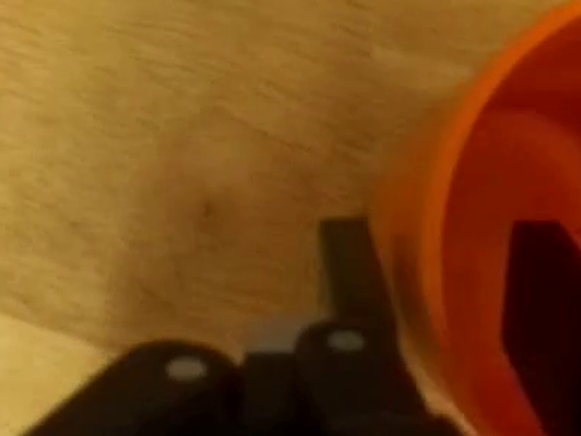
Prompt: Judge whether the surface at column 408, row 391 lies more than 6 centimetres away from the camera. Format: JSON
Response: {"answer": true}

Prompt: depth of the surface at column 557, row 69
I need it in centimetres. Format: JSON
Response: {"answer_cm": 20.3}

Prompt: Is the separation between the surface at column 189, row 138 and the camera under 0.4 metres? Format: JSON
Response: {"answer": true}

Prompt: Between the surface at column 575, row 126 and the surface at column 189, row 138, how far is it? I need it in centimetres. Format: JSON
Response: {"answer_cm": 7.9}

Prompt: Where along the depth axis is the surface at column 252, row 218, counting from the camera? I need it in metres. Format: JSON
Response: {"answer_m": 0.229}

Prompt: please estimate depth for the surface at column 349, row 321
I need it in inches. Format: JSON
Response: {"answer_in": 5.2}

